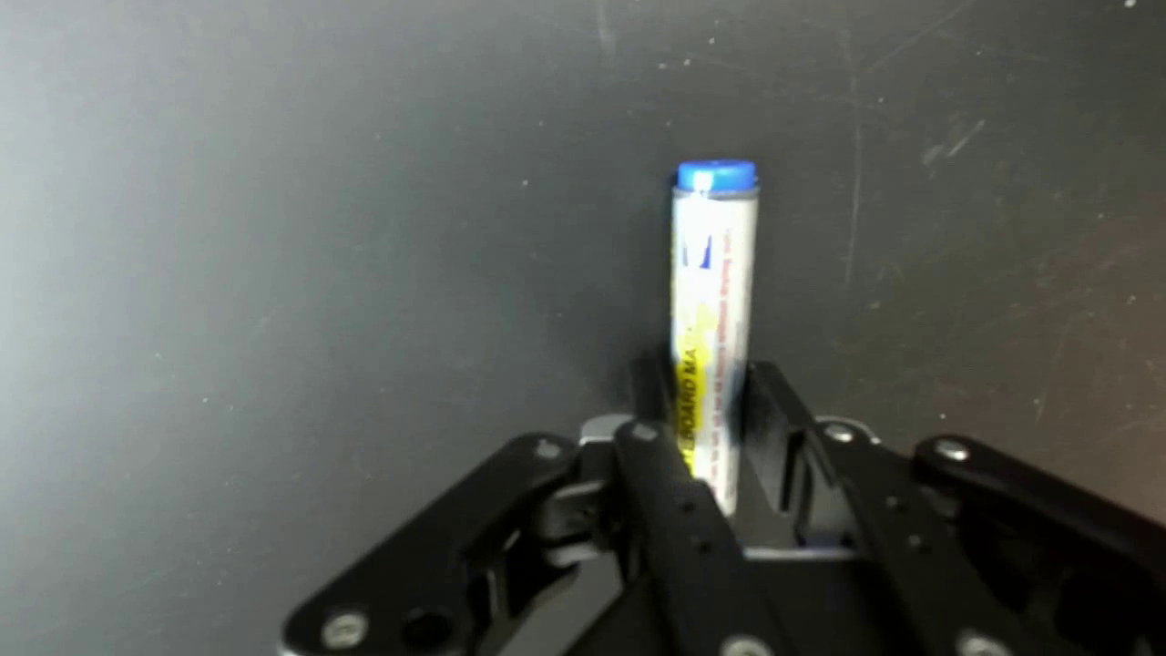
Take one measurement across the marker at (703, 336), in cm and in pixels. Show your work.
Actual span ~ 1.9 cm
Opposite edges: (670, 334), (748, 339)
Span in the image = sqrt((748 - 670)**2 + (339 - 334)**2) = 78 px
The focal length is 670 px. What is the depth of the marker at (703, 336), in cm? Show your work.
Depth = focal length * actual span / span in the image = 670 * 1.9 / 78 = 16.3 cm
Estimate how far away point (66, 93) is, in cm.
13.6
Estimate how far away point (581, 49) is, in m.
0.147
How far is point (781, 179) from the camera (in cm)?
16.5
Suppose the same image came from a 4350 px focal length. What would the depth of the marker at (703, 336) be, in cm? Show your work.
Depth = focal length * actual span / span in the image = 4350 * 1.9 / 78 = 106.0 cm
